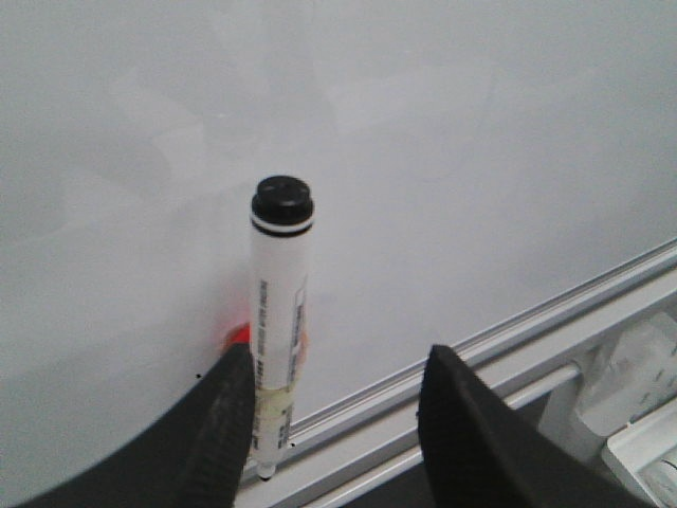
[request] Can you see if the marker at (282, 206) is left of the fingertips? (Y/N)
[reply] Y
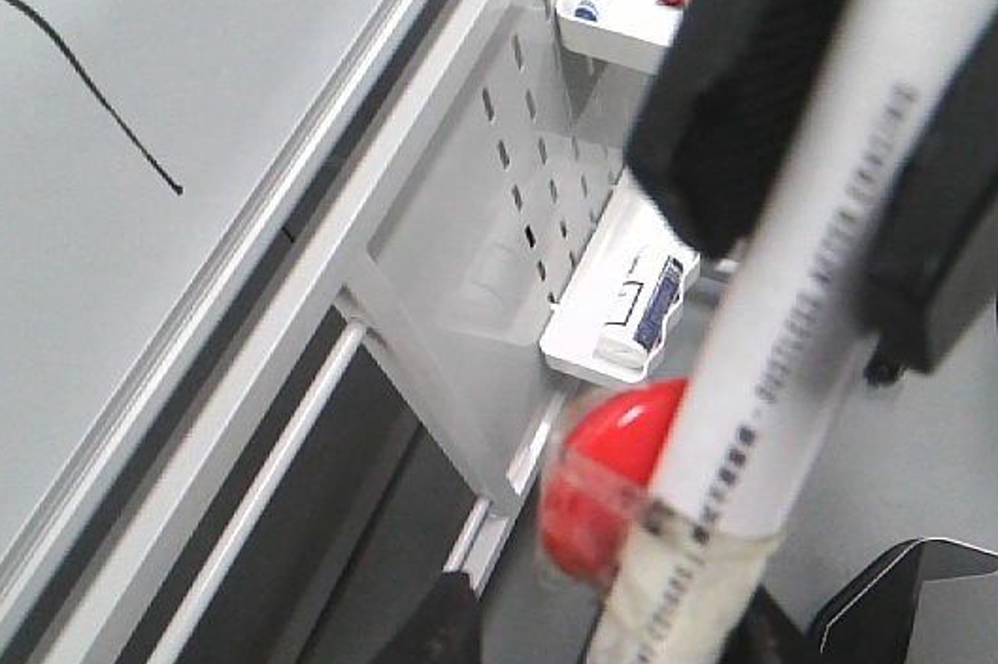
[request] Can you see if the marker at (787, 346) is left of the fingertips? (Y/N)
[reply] N
